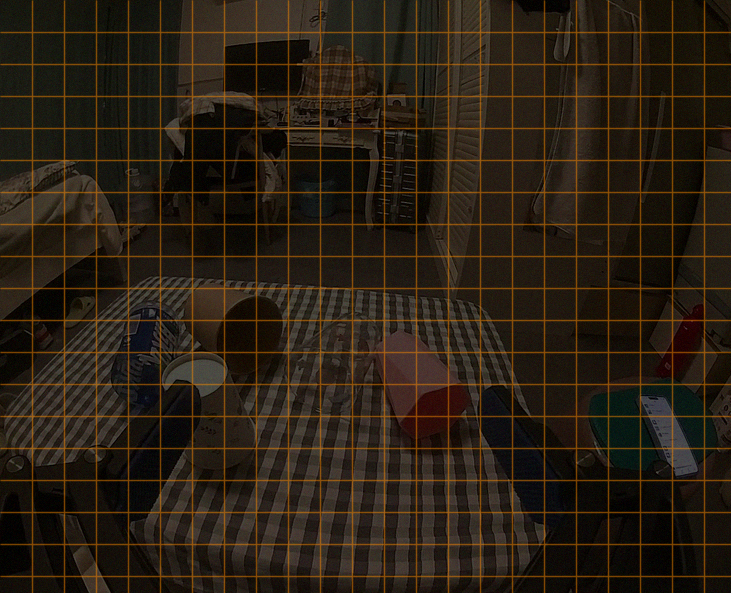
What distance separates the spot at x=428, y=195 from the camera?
2416 millimeters
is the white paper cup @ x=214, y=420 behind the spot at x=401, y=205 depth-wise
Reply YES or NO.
NO
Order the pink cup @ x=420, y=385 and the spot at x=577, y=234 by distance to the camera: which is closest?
the pink cup @ x=420, y=385
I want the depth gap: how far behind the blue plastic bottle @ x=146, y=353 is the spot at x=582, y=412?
126 millimeters
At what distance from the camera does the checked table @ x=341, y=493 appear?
226 millimeters
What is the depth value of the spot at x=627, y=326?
1294 millimeters
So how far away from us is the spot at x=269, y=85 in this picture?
2178 millimeters
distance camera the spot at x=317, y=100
2095 millimeters
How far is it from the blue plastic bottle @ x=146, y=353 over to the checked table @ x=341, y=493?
209 millimeters
